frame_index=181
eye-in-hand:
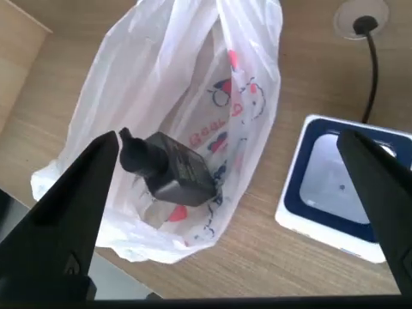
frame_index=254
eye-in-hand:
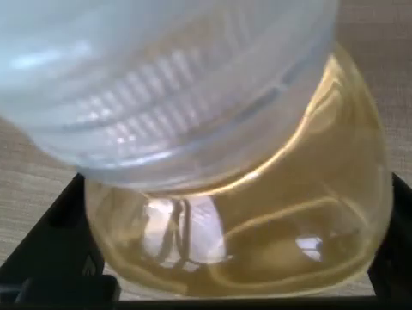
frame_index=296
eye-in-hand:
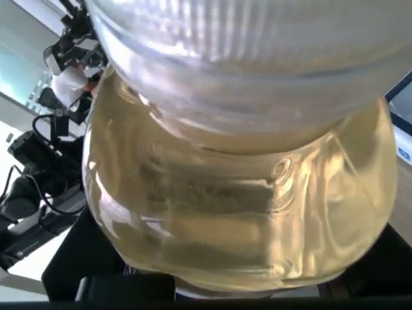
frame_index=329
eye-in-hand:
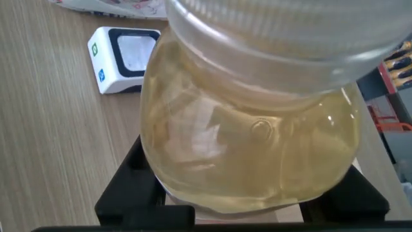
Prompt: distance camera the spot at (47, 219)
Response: 26.6 centimetres

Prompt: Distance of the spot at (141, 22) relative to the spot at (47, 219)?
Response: 39.3 centimetres

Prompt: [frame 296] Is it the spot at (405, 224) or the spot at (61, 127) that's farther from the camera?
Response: the spot at (61, 127)

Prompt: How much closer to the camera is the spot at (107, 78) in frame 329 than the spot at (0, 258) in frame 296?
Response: 20.9 centimetres

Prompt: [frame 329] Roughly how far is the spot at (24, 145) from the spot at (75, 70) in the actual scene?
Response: 13.5 centimetres

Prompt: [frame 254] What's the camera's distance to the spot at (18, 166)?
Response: 24.7 centimetres

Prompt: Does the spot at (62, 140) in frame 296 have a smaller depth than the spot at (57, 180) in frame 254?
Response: no

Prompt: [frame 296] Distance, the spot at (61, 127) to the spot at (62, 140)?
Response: 2.6 centimetres

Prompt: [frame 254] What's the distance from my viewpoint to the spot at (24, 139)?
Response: 25.7 centimetres

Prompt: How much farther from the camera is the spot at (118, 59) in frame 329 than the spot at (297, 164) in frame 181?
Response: 6.8 centimetres

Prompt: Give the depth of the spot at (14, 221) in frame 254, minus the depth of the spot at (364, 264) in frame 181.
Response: -5.1 centimetres

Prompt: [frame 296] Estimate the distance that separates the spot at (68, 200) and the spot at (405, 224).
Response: 54.2 centimetres

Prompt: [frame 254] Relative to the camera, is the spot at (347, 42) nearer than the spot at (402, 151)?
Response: no

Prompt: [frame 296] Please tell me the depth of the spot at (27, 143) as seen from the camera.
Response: 47.9 centimetres

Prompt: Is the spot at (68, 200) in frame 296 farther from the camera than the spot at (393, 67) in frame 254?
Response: yes

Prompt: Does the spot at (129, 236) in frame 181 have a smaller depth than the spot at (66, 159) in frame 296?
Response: yes

